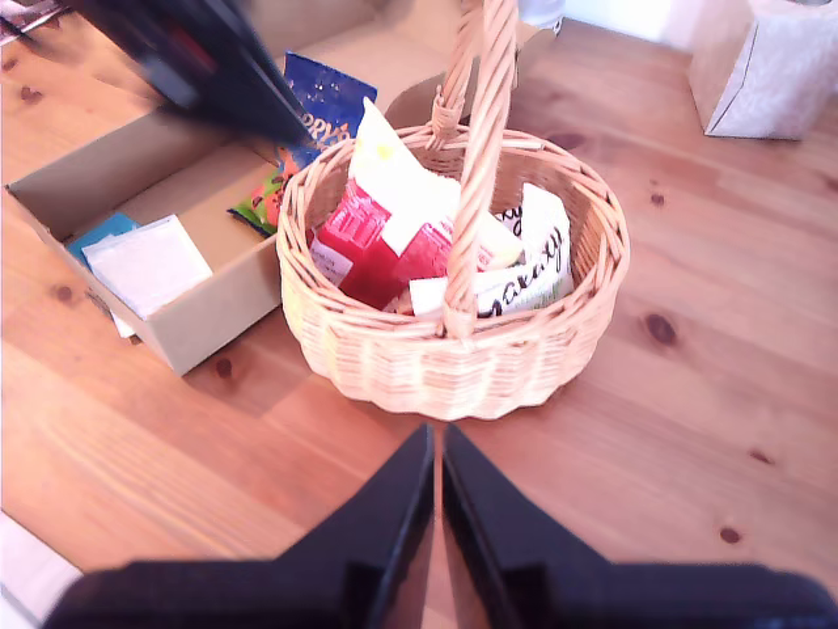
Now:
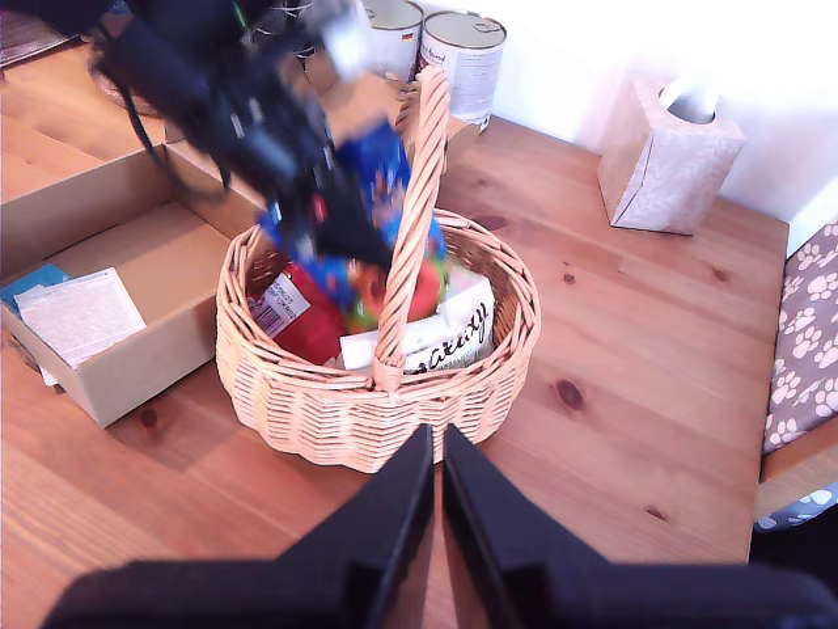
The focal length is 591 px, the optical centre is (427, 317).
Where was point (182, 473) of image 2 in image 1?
[259, 422]
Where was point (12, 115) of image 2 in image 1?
[69, 65]
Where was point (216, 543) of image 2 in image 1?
[296, 490]
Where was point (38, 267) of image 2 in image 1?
[108, 217]
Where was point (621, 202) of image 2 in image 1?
[717, 107]
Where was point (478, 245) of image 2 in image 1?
[555, 169]
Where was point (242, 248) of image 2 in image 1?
[300, 189]
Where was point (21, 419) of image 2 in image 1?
[102, 372]
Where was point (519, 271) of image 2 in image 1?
[602, 196]
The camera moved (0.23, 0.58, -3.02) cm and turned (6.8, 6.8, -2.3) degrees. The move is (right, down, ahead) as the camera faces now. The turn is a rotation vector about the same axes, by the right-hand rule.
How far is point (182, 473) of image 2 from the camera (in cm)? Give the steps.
Match in image 1: (259, 422)
Lens distortion: small
Without the rotation = (259, 422) rotated by (-6.8, -6.8, 2.3) degrees = (168, 494)
Shift in y = 494 - 473 = 21 px
Pixels from centre = 494 - 317 = 177 px
Depth = (focal length * move down - pixels from centre * move ahead) / shift = (591 * 0.58 - 177 * (-3.02)) / 21 = (342.78 - (-534.54)) / 21 = 877.32 / 21 = 41.8 cm
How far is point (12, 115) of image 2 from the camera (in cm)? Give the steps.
Match in image 1: (69, 65)
Lens distortion: small
Without the rotation = (69, 65) rotated by (-6.8, -6.8, 2.3) degrees = (-5, 112)
Shift in x = -5 - 12 = -17 px
Pixels from centre = -5 - 427 = -432 px
Depth = (focal length * move right - pixels from centre * move ahead) / shift = (591 * 0.23 - (-432) * (-3.02)) / (-17) = (135.93 - 1304.64) / (-17) = -1168.71 / (-17) = 68.7 cm
